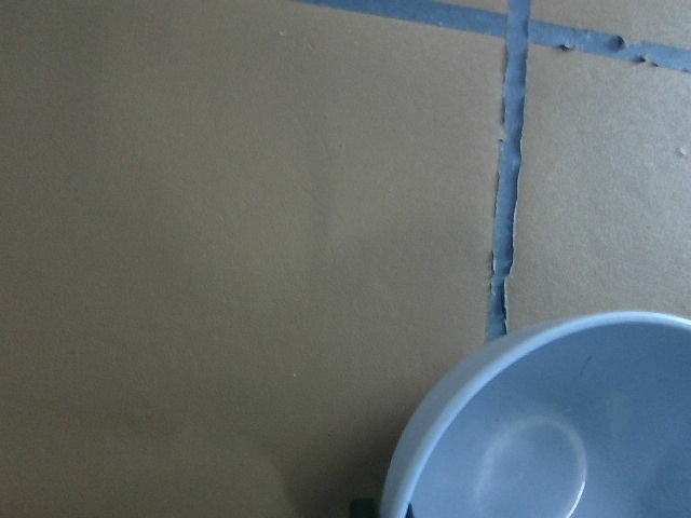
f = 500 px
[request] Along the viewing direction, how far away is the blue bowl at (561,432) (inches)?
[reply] 7.2 in or so.
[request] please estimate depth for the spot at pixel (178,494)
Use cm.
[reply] Somewhere near 16.9 cm.
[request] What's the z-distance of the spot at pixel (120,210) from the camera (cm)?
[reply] Its depth is about 17.0 cm.
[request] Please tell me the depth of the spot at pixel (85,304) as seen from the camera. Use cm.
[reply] The spot at pixel (85,304) sits about 16.7 cm away.
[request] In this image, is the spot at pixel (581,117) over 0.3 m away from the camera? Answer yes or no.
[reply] no
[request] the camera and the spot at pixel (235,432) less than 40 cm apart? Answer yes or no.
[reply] yes
